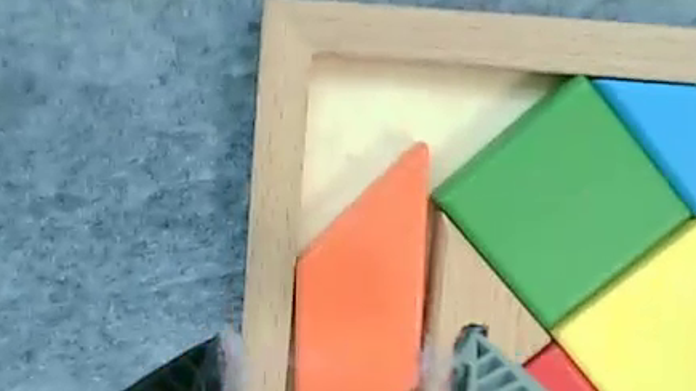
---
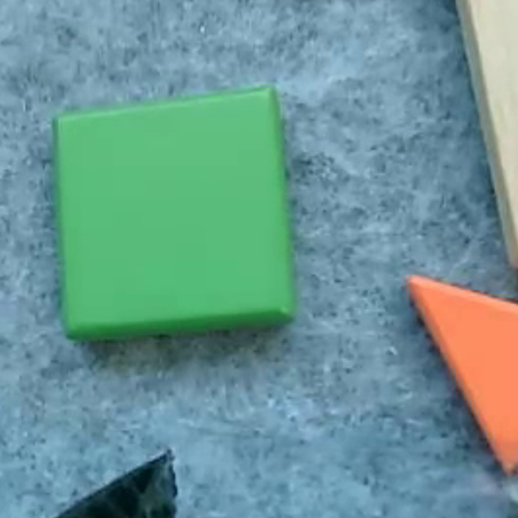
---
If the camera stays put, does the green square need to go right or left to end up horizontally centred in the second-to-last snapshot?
left
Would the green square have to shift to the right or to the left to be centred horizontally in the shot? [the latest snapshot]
right
